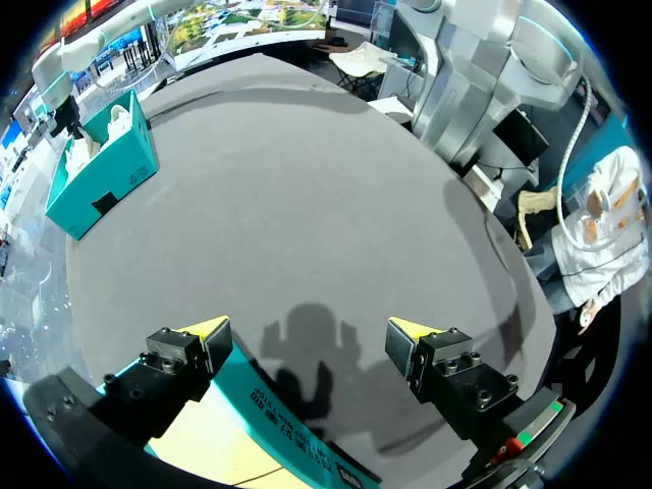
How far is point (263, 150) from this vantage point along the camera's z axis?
1.378 ft

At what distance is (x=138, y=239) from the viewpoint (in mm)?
307

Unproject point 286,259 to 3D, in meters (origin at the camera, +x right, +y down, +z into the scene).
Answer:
(-0.050, 0.023, 0.328)

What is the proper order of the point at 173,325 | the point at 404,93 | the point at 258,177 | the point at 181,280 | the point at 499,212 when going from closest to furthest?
the point at 173,325
the point at 181,280
the point at 258,177
the point at 499,212
the point at 404,93

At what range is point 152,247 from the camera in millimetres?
307

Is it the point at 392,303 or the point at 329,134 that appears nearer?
the point at 392,303

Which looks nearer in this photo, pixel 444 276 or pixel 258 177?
pixel 444 276

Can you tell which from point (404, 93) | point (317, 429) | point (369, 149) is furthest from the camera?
point (404, 93)

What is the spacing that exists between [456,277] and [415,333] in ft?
1.100

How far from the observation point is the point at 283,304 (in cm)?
30.0

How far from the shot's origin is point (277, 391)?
9.64 inches

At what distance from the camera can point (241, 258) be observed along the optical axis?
321mm

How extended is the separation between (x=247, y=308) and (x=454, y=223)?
1.406 ft

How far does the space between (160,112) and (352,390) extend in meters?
0.911

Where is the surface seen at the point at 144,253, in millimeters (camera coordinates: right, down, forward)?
(-322, 17, 300)

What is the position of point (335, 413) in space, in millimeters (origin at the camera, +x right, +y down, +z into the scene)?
(24, 242, 238)

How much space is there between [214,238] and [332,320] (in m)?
0.229

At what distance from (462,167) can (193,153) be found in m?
1.042

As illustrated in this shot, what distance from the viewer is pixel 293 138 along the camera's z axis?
0.443 metres

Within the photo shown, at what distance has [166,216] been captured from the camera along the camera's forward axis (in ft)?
1.096

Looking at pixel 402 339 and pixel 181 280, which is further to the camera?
pixel 181 280

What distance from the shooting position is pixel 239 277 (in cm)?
30.8

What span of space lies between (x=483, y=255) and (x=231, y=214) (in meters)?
0.515
